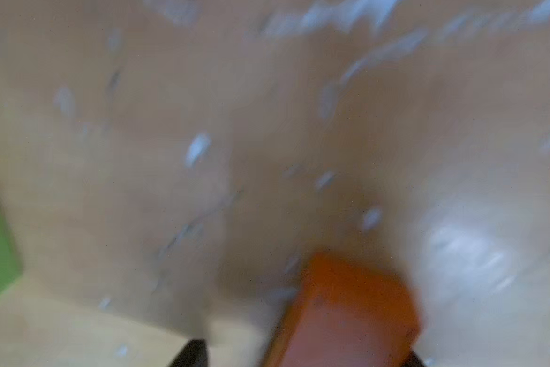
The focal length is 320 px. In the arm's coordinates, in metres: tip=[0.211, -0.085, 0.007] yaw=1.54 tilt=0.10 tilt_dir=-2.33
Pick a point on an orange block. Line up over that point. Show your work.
Orange block: at (335, 355)
Spot straight below the gripper: (288, 356)
Offset right in the picture ≈ 0.014 m
Offset up in the picture ≈ 0.014 m
Picture right, in the arm's axes = (cos(yaw), sin(yaw)) = (cos(1.54), sin(1.54)) = (0.031, 1.000)
Picture up, in the arm's axes = (-sin(yaw), cos(yaw)) = (-1.000, 0.031)
Move = offset right × picture right + offset up × picture up = 0.014 × (0.031, 1.000) + 0.014 × (-1.000, 0.031) = (-0.014, 0.014) m
New position = tip + move = (0.211, -0.085) + (-0.014, 0.014) = (0.197, -0.071) m
Distance to move = √((-0.014)² + 0.014²) = 0.01980 m
Already lined up (within 0.02 m)? 0.01980 < 0.02, so yes
